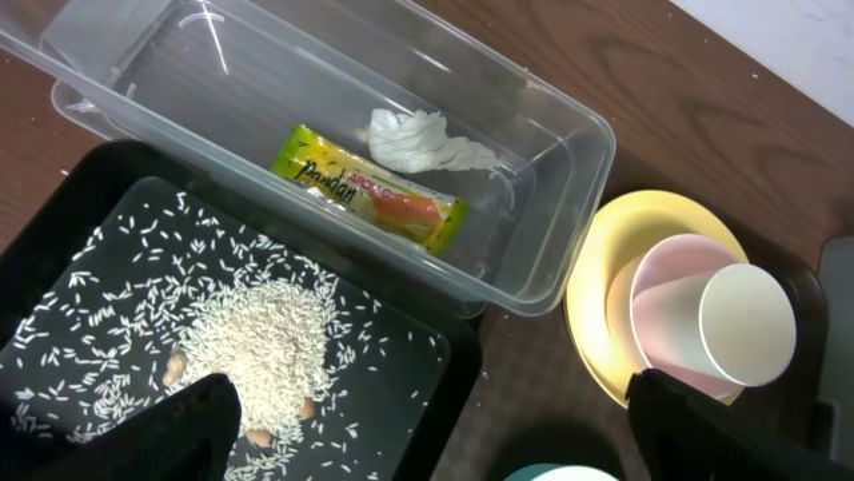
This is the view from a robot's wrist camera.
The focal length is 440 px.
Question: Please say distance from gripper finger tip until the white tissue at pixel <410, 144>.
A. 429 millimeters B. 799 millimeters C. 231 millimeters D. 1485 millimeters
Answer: C

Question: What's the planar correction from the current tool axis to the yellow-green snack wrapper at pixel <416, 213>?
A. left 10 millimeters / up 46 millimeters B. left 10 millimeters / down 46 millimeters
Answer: B

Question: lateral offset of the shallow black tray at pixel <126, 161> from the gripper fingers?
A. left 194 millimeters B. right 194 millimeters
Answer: A

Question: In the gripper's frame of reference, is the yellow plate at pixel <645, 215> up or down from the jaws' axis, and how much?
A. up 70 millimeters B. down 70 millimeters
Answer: B

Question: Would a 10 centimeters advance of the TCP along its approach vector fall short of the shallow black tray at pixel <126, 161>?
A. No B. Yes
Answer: B

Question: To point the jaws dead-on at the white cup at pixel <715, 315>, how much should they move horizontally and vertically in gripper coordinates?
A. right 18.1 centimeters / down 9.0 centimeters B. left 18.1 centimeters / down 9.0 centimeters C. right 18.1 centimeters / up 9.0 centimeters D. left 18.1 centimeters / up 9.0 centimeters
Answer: A

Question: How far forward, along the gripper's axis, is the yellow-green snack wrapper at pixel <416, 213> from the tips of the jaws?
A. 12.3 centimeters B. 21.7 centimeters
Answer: B

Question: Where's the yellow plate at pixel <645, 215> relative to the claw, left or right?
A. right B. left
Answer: A

